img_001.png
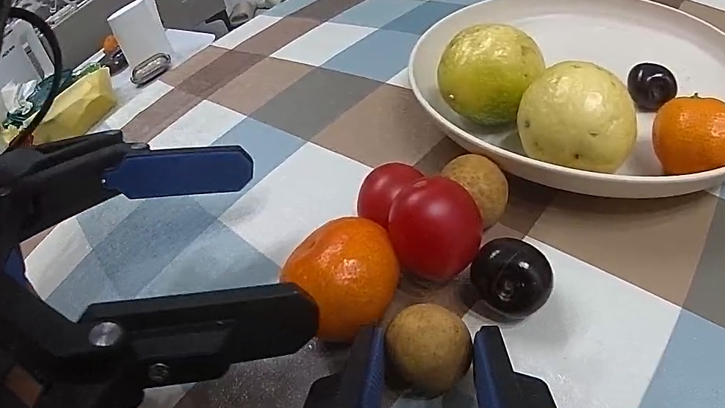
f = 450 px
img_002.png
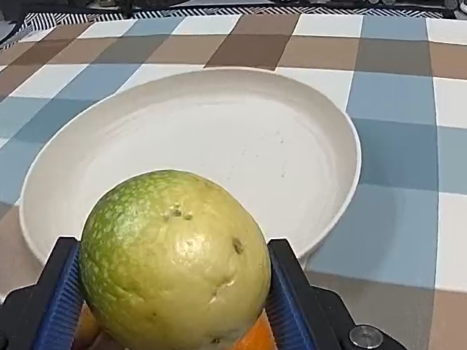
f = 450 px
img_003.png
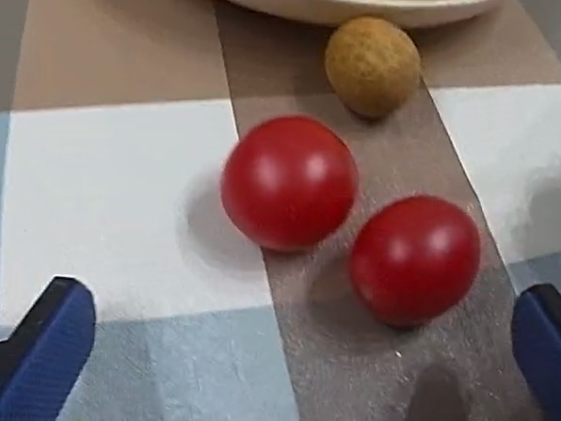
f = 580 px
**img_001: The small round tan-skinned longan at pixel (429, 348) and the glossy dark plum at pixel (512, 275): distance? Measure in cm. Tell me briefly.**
It comes to 4 centimetres.

